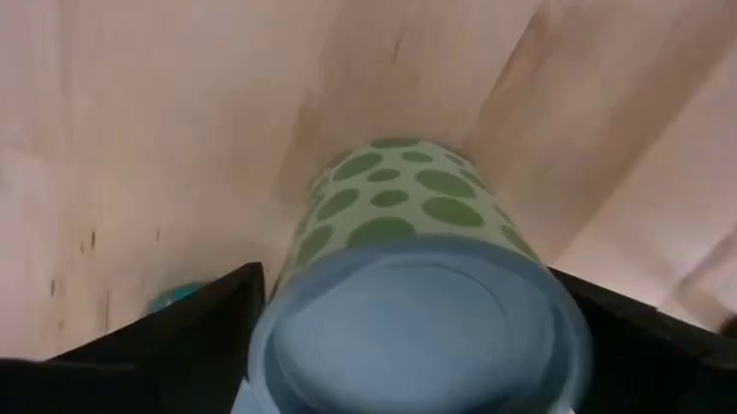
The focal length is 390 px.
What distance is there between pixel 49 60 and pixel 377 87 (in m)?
0.080

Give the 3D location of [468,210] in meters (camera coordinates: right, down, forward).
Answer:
(0.019, 0.001, 0.076)

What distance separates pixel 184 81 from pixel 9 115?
0.048 metres

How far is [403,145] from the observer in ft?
0.323

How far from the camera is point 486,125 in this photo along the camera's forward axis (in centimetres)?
10.1

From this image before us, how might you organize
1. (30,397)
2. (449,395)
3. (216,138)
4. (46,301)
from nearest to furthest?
(30,397) < (449,395) < (216,138) < (46,301)

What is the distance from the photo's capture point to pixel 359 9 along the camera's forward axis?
0.292 ft

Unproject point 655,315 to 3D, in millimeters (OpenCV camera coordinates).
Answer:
(55, 21, 74)

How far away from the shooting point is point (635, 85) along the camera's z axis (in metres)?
0.097

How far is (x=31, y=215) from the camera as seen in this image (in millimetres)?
111

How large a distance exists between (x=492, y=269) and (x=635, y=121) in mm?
65

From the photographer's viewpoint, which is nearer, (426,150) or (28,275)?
(426,150)

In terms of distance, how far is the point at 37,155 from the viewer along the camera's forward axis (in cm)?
10.3

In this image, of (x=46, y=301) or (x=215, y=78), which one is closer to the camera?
(x=215, y=78)

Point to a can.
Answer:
(408,306)

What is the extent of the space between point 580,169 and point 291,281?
85 mm

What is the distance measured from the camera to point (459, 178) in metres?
0.090

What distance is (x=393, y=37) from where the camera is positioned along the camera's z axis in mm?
92
